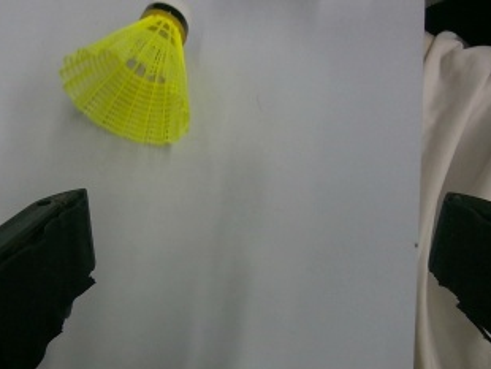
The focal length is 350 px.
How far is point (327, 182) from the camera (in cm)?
20.7
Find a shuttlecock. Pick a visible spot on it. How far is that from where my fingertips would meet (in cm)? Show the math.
Where the fingertips would meet: pixel (259, 213), depth: about 11.4 cm
Shuttlecock: pixel (130, 78), depth: about 19.6 cm
Forward = object depth - fingertip depth = 19.6 - 11.4 = 8.2 cm
Right of the fingertips: about -6.6 cm
Down from the fingertips: about -7.2 cm
Distance = sqrt(forward^2 + right^2 + down^2) = sqrt(8.2^2 + (-6.6)^2 + (-7.2)^2) = 12.8 cm
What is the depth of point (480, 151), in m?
0.234
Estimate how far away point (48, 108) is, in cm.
19.5
